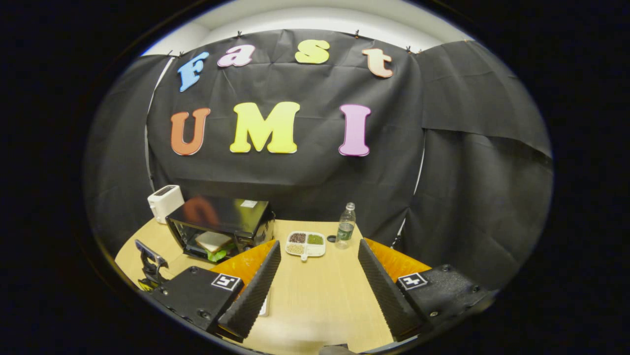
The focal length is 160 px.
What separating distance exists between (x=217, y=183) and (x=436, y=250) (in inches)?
48.91

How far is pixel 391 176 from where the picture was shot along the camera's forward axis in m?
0.803

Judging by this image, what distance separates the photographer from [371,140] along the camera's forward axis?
75.0 centimetres

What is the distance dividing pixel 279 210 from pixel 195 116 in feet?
2.588

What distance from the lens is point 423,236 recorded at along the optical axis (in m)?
0.686

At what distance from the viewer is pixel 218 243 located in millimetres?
453

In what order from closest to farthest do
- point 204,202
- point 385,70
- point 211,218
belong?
point 211,218, point 204,202, point 385,70

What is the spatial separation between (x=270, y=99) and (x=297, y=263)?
2.737ft

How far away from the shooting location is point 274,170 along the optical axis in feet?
2.508

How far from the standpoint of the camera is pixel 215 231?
361 millimetres

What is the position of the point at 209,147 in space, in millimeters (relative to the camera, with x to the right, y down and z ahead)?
(-567, -201, 682)

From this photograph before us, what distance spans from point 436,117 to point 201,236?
4.273ft

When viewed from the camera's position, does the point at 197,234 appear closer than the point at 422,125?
Yes

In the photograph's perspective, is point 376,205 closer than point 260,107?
No

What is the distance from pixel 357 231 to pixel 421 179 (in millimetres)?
512

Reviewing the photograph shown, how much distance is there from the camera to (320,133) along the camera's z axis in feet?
2.411

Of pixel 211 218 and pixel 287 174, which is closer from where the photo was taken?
pixel 211 218

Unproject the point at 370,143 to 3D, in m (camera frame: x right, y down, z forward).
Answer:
(0.283, -0.216, 0.755)

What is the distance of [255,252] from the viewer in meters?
0.116

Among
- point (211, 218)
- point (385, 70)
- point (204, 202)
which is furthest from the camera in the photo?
point (385, 70)

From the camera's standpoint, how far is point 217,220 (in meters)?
0.406

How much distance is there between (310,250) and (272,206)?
368mm

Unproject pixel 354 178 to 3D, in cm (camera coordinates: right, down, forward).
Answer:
(20.1, -1.6, 79.9)
